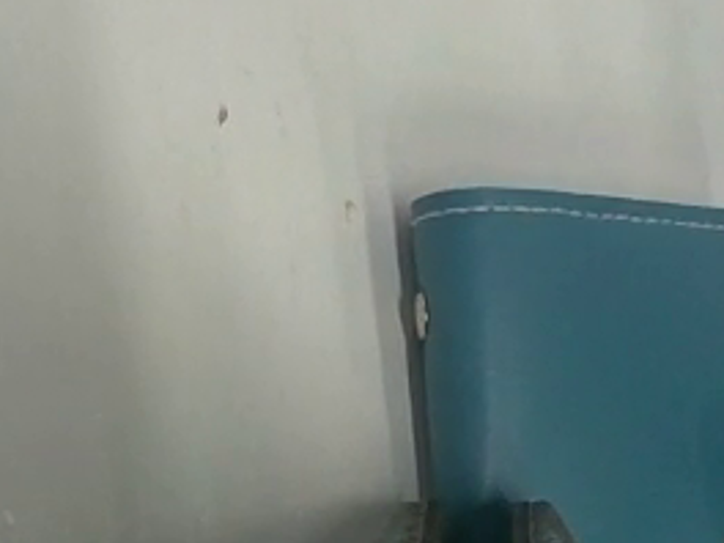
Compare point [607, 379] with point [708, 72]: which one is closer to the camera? point [607, 379]
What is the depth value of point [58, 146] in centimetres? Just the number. 13.5
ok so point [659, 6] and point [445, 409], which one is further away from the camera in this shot point [659, 6]
